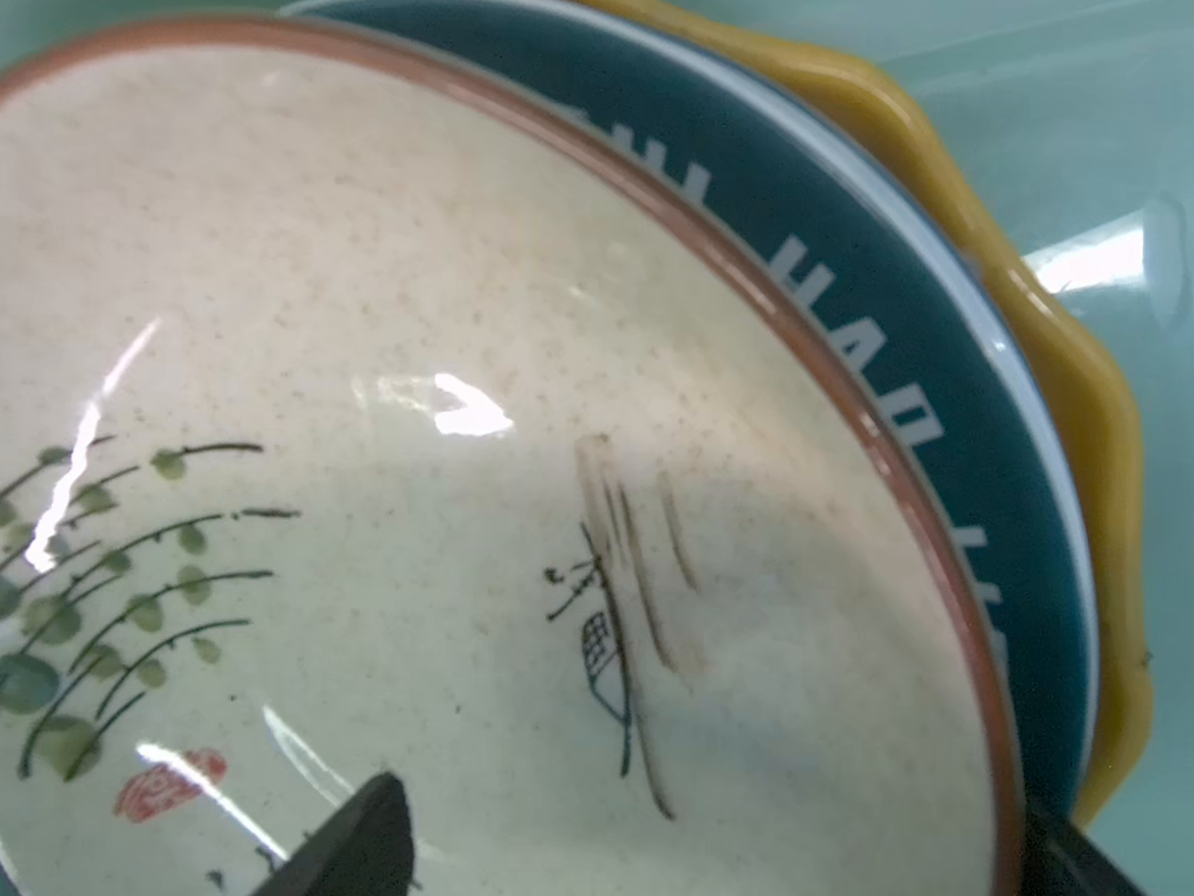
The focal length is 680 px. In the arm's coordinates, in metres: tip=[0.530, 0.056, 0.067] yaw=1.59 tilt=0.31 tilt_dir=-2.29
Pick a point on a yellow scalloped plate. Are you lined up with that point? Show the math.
Yellow scalloped plate: pixel (1068, 375)
Where the gripper would land: (681, 812)
Offset right in the picture ≈ 0.046 m
Offset up in the picture ≈ 0.057 m
Picture right, in the arm's axes = (cos(yaw), sin(yaw)) = (cos(1.59), sin(1.59)) = (-0.019, 1.000)
Picture up, in the arm's axes = (-sin(yaw), cos(yaw)) = (-1.000, -0.019)
Move = offset right * picture right + offset up * picture up = 0.046 * (-0.019, 1.000) + 0.057 * (-1.000, -0.019) = (-0.058, 0.045) m
Target = tip + move = (0.530, 0.056) + (-0.058, 0.045) = (0.472, 0.101) m
Length of the move = sqrt((-0.058)^2 + 0.045^2) = 0.073 m
Lined up (within 0.02 m)? 0.073 >= 0.02, so no
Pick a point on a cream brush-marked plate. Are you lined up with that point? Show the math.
Cream brush-marked plate: pixel (400, 462)
Where the gripper would land: (681, 812)
Offset right in the picture ≈ -0.040 m
Offset up in the picture ≈ 0.044 m
Picture right, in the arm's axes = (cos(yaw), sin(yaw)) = (cos(1.59), sin(1.59)) = (-0.019, 1.000)
Picture up, in the arm's axes = (-sin(yaw), cos(yaw)) = (-1.000, -0.019)
Move = offset right * picture right + offset up * picture up = -0.040 * (-0.019, 1.000) + 0.044 * (-1.000, -0.019) = (-0.043, -0.041) m
Target = tip + move = (0.530, 0.056) + (-0.043, -0.041) = (0.487, 0.015) m
Length of the move = sqrt((-0.043)^2 + (-0.041)^2) = 0.059 m
Lined up (within 0.02 m)? 0.059 >= 0.02, so no
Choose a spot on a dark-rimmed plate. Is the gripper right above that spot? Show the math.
Dark-rimmed plate: pixel (879, 250)
Where the gripper would land: (681, 812)
Offset right in the picture ≈ 0.021 m
Offset up in the picture ≈ 0.072 m
Picture right, in the arm's axes = (cos(yaw), sin(yaw)) = (cos(1.59), sin(1.59)) = (-0.019, 1.000)
Picture up, in the arm's axes = (-sin(yaw), cos(yaw)) = (-1.000, -0.019)
Move = offset right * picture right + offset up * picture up = 0.021 * (-0.019, 1.000) + 0.072 * (-1.000, -0.019) = (-0.072, 0.020) m
Target = tip + move = (0.530, 0.056) + (-0.072, 0.020) = (0.458, 0.076) m
Length of the move = sqrt((-0.072)^2 + 0.020^2) = 0.075 m
Lined up (within 0.02 m)? 0.075 >= 0.02, so no
